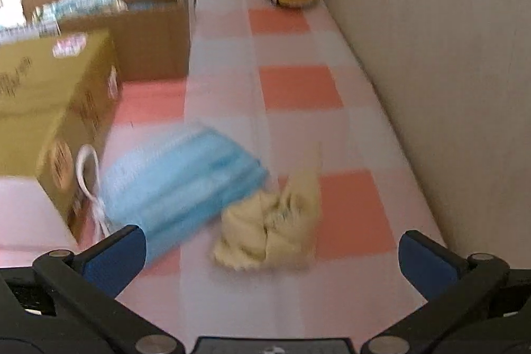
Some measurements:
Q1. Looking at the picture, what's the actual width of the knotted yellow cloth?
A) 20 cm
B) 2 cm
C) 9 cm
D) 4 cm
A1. D

